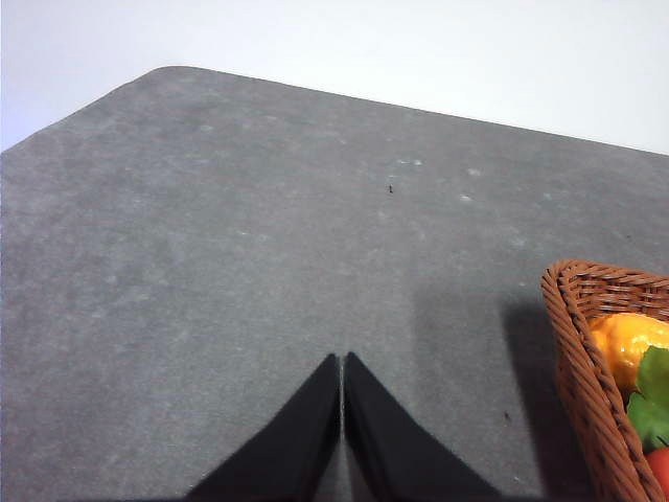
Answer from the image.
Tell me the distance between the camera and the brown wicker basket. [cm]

28.9 centimetres

